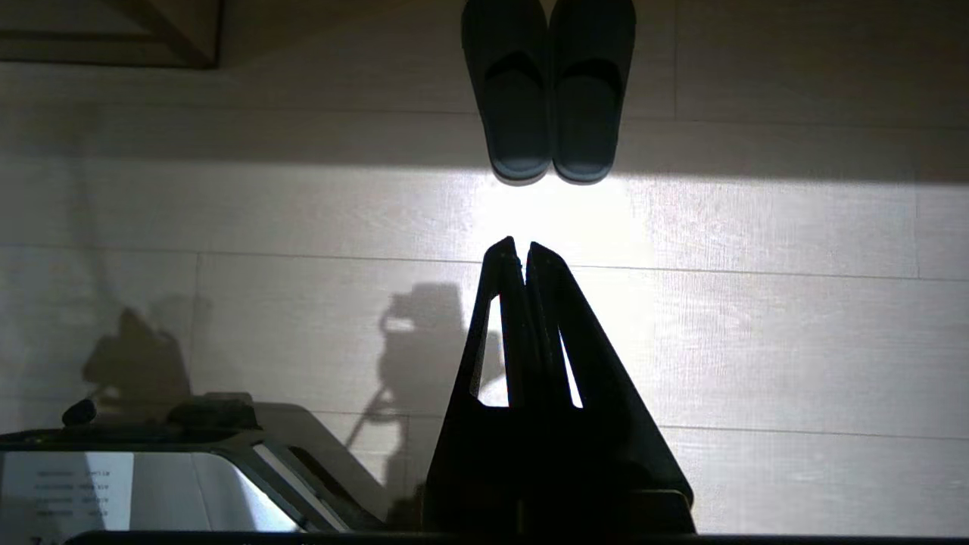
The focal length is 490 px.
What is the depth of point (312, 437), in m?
0.606
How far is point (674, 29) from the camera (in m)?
0.640
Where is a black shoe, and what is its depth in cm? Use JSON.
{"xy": [593, 23], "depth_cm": 58.9}
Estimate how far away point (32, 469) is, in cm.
36.3
